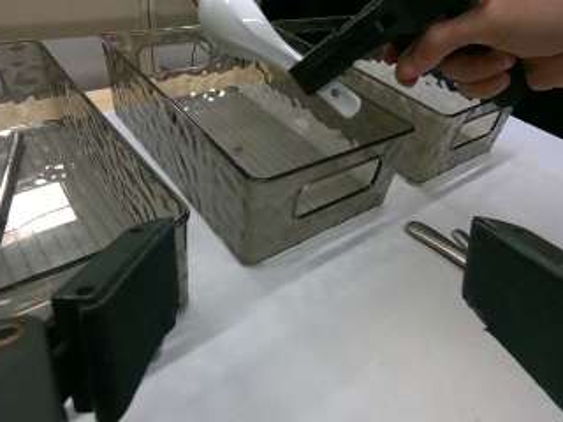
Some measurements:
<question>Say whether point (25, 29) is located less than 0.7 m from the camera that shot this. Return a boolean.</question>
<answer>false</answer>
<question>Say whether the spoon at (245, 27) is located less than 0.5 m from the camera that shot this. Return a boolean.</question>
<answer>true</answer>
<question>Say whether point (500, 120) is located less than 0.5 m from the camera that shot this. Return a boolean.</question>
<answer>true</answer>
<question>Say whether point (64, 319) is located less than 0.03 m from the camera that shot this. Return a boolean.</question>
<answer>false</answer>
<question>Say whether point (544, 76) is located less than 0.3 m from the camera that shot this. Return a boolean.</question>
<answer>true</answer>
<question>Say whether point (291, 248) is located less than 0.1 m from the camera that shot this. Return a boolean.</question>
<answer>false</answer>
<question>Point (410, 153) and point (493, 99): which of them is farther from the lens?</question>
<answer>point (410, 153)</answer>
